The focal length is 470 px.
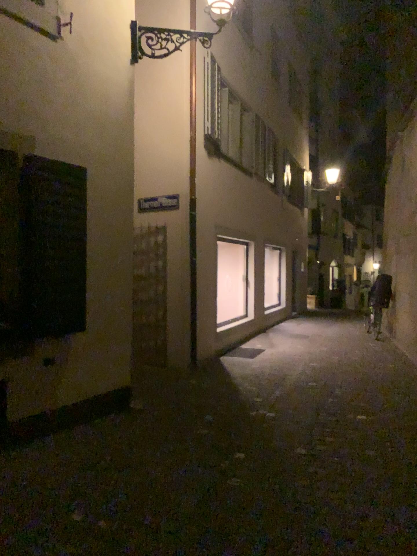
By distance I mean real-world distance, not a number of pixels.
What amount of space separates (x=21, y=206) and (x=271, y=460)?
2900mm

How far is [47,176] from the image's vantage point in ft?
12.9

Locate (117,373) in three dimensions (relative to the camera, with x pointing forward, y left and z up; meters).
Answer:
(4.92, 0.95, -1.07)

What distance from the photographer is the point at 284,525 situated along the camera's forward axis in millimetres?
2791

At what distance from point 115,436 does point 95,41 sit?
12.3 ft

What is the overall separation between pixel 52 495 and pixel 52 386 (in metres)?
1.21

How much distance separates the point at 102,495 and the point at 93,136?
10.4 ft

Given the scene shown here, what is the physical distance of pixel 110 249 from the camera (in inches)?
189

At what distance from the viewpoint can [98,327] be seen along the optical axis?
4.67m

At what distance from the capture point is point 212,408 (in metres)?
4.92

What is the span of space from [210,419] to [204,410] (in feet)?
0.77

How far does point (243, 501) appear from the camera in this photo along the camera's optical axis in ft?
10.1

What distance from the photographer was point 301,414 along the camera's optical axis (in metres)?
4.79

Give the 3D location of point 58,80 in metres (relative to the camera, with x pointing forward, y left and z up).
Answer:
(4.14, 1.32, 1.70)

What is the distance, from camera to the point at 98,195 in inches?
182

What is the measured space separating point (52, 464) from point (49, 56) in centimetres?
337

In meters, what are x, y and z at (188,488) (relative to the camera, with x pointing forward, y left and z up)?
(3.27, 0.13, -1.52)

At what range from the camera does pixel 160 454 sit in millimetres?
3791
